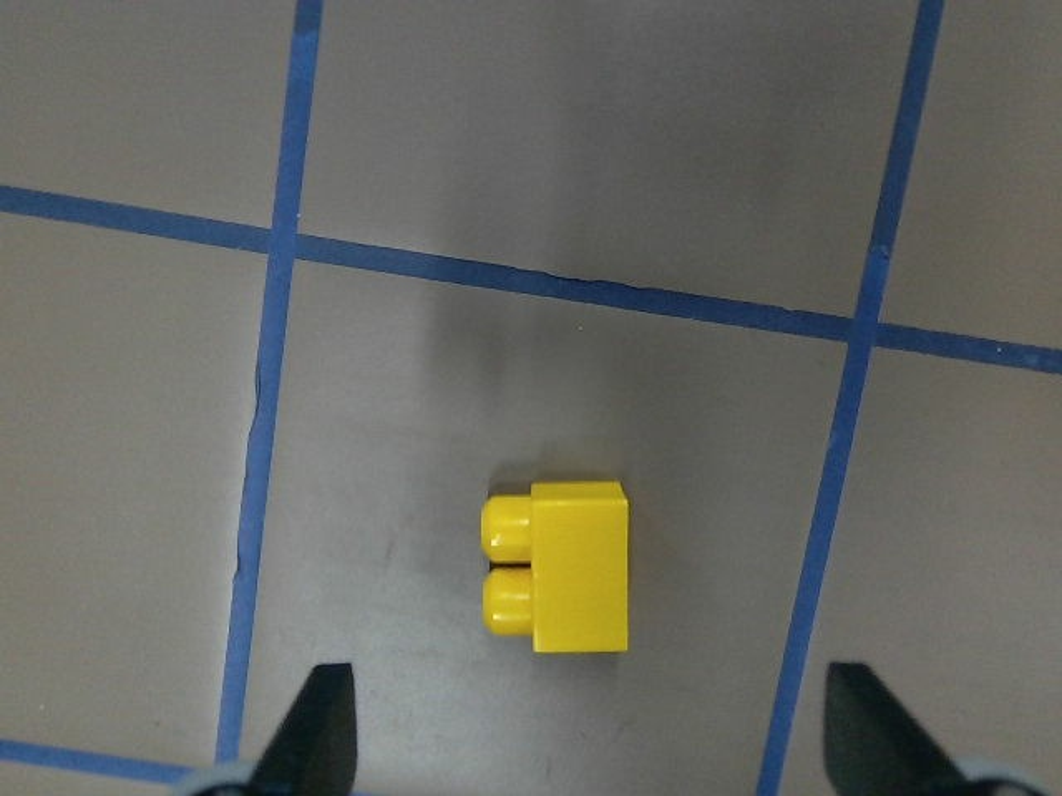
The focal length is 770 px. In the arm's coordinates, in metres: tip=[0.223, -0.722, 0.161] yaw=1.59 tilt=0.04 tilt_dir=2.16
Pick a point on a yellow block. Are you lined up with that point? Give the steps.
Yellow block: at (555, 538)
Where the gripper would land: (560, 520)
Gap right in the picture ≈ -0.002 m
Gap up in the picture ≈ -0.007 m
Picture right, in the arm's axes = (cos(yaw), sin(yaw)) = (cos(1.59), sin(1.59)) = (-0.019, 1.000)
Picture up, in the arm's axes = (-sin(yaw), cos(yaw)) = (-1.000, -0.019)
Move = gap right · picture right + gap up · picture up = -0.002 · (-0.019, 1.000) + (-0.007) · (-1.000, -0.019) = (0.007, -0.002) m
Goal = tip + move = (0.223, -0.722) + (0.007, -0.002) = (0.230, -0.724) m
Length of the move = √(0.007² + (-0.002)²) = 0.007 m
Lined up (within 0.02 m)? 0.007 < 0.02, so yes
